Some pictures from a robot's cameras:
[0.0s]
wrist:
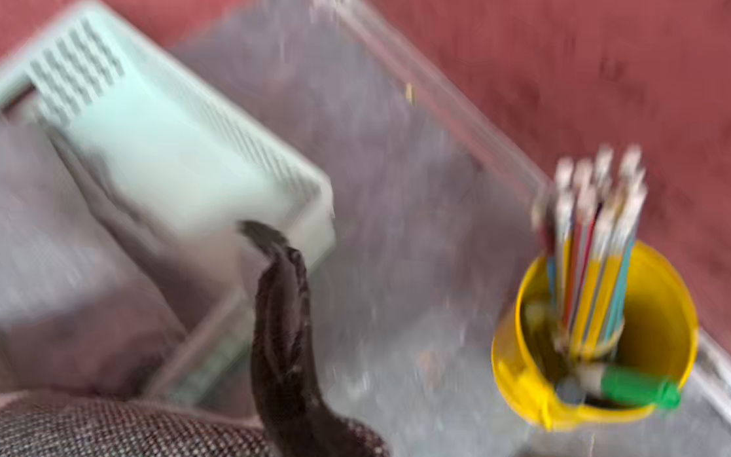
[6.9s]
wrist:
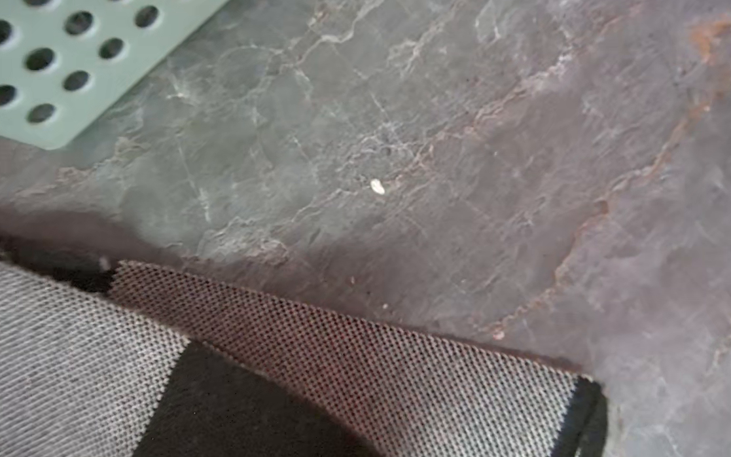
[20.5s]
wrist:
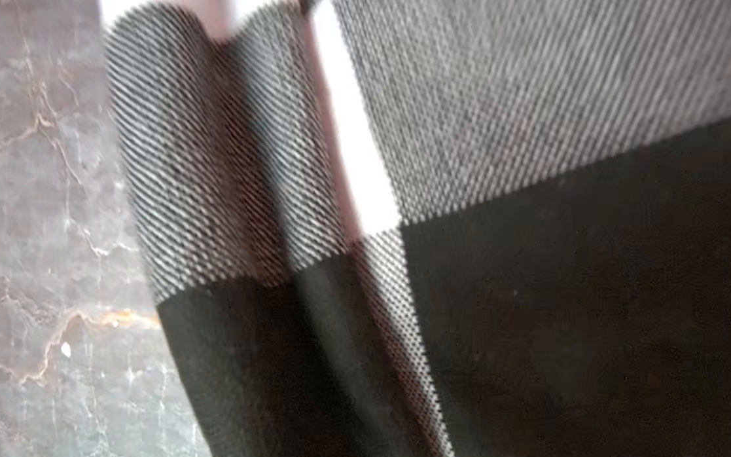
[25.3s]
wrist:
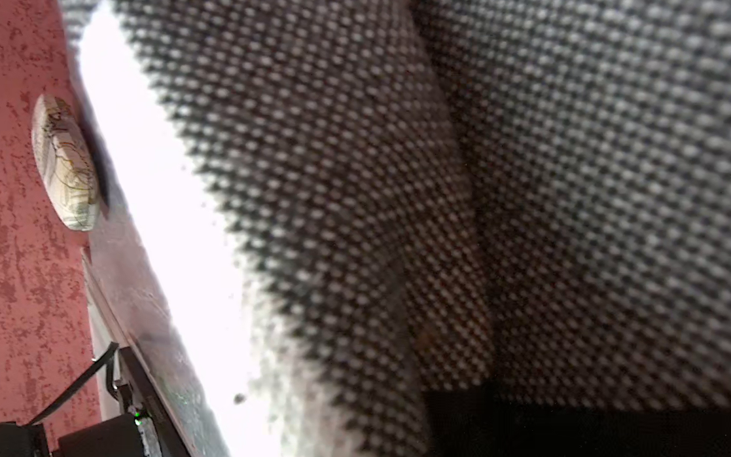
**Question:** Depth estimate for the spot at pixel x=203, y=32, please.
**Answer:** Around 6.4 cm

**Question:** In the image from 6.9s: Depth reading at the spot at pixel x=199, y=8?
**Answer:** Around 16.2 cm

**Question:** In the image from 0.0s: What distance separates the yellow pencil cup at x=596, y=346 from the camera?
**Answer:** Around 24.7 cm

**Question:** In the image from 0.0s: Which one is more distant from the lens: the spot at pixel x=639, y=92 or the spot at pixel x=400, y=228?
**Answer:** The spot at pixel x=400, y=228

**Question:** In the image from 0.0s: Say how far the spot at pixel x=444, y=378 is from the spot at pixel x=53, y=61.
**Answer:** Around 46.7 cm

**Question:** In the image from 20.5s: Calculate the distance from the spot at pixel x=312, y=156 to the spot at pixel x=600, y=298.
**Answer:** Around 9.4 cm

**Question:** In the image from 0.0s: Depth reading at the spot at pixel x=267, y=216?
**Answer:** Around 42.8 cm

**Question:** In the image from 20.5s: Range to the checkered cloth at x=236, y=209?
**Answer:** Around 13.6 cm

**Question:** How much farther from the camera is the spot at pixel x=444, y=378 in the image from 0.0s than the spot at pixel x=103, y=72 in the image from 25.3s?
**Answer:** 27.8 cm

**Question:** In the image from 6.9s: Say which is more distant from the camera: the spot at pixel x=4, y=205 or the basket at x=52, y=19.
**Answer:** The spot at pixel x=4, y=205

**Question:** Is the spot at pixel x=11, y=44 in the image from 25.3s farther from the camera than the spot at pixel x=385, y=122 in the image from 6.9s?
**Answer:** Yes

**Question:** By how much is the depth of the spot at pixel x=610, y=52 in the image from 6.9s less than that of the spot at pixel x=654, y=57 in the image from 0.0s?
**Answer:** 11.6 cm

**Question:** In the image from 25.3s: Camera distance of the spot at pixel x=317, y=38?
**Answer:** Around 6.8 cm

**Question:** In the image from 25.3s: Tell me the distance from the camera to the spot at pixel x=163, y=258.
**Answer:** Around 6.5 cm

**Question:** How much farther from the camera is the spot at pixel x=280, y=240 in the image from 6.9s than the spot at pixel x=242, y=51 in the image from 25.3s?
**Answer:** 9.8 cm

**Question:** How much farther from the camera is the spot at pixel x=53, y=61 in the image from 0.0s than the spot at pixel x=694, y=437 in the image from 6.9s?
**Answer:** 31.3 cm

